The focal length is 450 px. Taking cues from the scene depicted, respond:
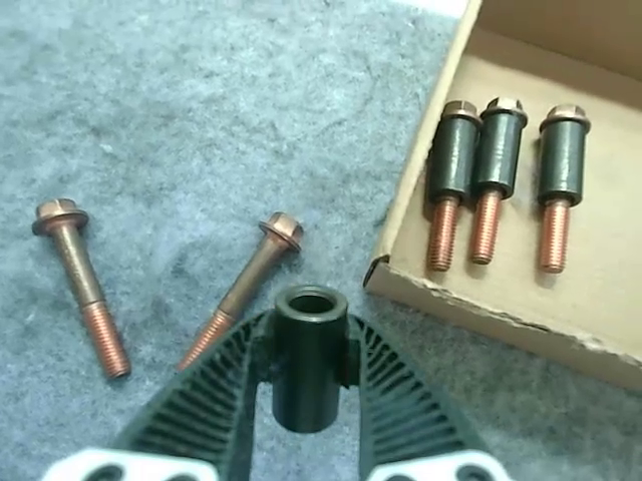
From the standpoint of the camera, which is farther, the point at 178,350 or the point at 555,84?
the point at 555,84

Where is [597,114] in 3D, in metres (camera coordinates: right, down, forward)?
(0.127, -0.061, 0.218)

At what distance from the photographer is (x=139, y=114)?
0.208 meters

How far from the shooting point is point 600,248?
198mm

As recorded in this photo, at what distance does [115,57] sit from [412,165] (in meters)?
0.159

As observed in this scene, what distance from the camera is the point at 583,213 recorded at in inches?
7.97

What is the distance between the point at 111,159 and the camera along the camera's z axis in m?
0.200

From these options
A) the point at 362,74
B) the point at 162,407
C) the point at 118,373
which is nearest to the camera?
the point at 162,407

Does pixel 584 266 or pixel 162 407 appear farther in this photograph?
pixel 584 266

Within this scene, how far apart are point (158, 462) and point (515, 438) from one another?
147 mm

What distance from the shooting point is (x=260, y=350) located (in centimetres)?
11.0

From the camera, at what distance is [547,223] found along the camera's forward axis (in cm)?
19.3

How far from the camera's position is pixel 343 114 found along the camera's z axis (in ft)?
0.699

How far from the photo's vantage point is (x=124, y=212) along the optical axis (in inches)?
7.60

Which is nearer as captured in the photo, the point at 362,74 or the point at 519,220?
the point at 519,220

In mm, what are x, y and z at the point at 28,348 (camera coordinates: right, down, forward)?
(-117, 42, 175)

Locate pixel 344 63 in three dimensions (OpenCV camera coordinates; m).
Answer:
(0.006, -0.087, 0.222)

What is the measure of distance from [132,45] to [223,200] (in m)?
0.094

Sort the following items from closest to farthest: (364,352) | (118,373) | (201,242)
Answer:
(364,352) → (118,373) → (201,242)

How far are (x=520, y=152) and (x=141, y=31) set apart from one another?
0.190 meters

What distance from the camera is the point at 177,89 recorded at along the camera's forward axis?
0.698 ft

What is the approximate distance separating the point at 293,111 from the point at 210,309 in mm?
98

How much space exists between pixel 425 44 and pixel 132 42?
0.471ft
